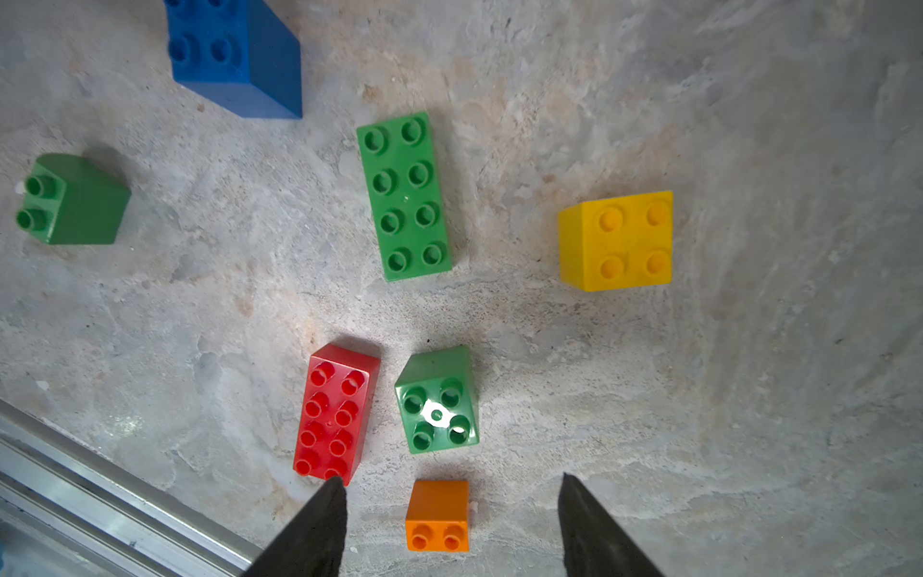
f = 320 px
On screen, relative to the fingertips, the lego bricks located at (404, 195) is higher.
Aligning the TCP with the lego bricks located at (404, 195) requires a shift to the left.
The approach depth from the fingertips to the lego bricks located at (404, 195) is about 8.8 cm.
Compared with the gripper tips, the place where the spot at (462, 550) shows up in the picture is lower.
